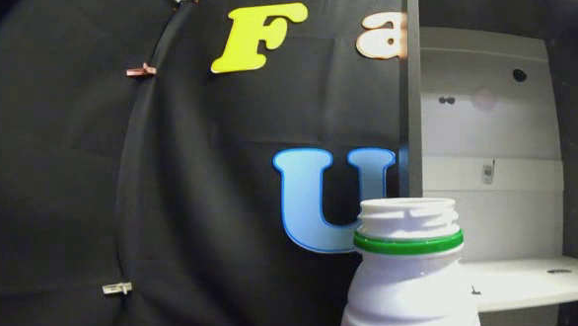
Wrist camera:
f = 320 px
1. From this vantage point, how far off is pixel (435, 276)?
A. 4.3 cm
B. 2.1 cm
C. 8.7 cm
C.
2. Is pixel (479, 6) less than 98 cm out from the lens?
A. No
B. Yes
B.
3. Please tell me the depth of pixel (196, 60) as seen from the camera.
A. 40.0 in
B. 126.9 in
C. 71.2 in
A.
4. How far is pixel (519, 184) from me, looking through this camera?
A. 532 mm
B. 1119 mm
A.
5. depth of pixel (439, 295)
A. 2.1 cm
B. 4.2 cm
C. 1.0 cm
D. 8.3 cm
D.
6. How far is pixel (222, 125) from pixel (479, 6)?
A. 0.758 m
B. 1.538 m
A.
